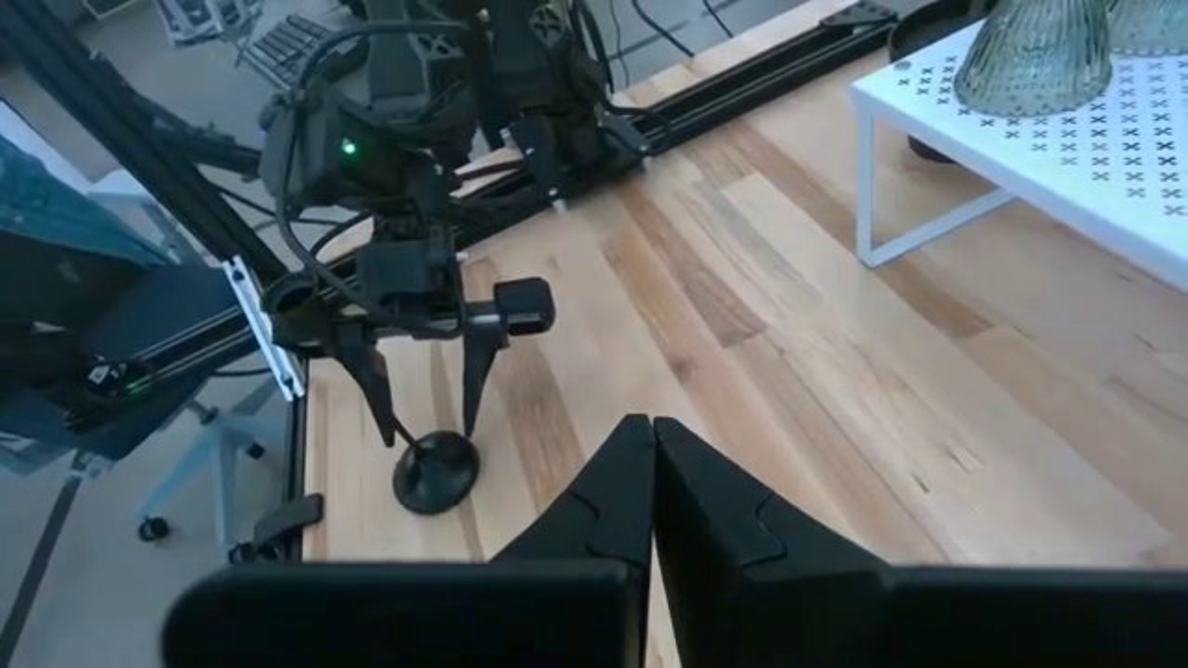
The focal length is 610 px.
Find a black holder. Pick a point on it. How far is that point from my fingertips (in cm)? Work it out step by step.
Where the fingertips would meet: at (654, 441), depth ≈ 10.9 cm
Black holder: at (435, 474), depth ≈ 46.4 cm
Forward = object depth − fingertip depth = 46.4 − 10.9 = 35.5 cm
Right of the fingertips ≈ -13.4 cm
Down from the fingertips ≈ 8.6 cm
Straight-line distance = √(forward² + right² + down²) = √(35.5² + (-13.4)² + 8.6²) = 38.9 cm
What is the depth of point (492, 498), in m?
0.449
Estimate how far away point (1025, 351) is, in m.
0.392
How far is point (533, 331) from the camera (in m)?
0.403
